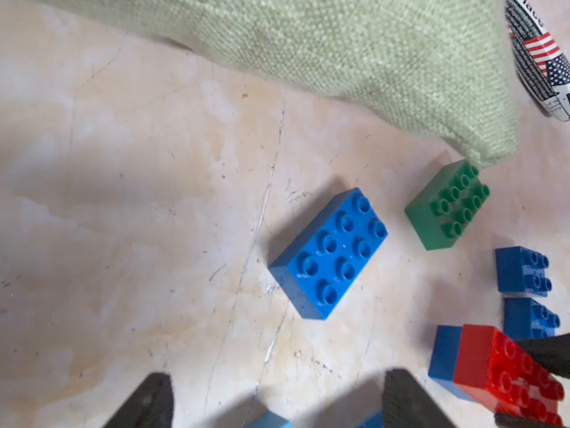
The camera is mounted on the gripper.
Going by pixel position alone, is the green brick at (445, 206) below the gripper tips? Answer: No.
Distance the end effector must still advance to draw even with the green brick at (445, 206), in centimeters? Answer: 14.3 cm.
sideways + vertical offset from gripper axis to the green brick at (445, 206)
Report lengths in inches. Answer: Right by 4.3 in, then down by 1.2 in.
